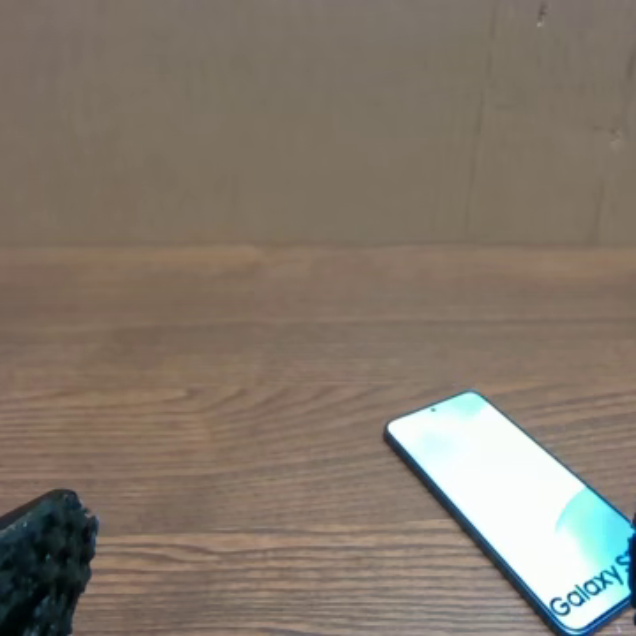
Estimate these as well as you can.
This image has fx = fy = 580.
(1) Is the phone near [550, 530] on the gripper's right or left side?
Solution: Right.
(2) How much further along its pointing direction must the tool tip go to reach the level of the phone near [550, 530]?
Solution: Around 145 mm.
